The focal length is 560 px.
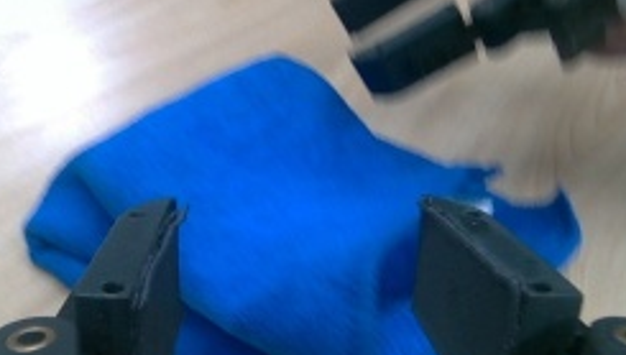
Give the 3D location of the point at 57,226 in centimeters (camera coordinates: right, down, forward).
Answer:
(-9.1, 1.7, 18.8)

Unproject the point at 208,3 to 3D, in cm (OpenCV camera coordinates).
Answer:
(-6.8, -11.1, 35.5)

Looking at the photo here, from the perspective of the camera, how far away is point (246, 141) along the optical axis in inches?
8.81

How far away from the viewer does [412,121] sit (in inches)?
11.77

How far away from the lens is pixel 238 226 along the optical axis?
0.19 metres

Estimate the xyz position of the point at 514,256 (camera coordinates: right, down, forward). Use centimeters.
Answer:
(2.8, 1.1, 8.2)

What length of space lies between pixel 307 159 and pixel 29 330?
0.557ft

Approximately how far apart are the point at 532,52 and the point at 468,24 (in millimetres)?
185

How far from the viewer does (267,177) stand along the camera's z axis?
0.706ft

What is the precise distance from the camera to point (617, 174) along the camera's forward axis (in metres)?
0.30

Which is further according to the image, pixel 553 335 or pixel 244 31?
pixel 244 31

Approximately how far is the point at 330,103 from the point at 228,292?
116mm

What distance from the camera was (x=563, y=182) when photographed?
0.930 ft

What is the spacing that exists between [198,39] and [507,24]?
0.18 m

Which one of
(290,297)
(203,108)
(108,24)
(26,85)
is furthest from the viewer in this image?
(108,24)

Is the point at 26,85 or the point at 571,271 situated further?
the point at 26,85

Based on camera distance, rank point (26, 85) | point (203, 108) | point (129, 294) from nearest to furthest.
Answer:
point (129, 294), point (203, 108), point (26, 85)

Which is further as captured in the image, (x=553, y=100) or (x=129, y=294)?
(x=553, y=100)

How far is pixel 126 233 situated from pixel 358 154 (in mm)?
164

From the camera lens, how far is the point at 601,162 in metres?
0.30

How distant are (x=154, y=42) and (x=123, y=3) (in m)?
0.05

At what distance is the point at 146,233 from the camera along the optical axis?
88 mm

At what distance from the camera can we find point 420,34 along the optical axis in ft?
0.68
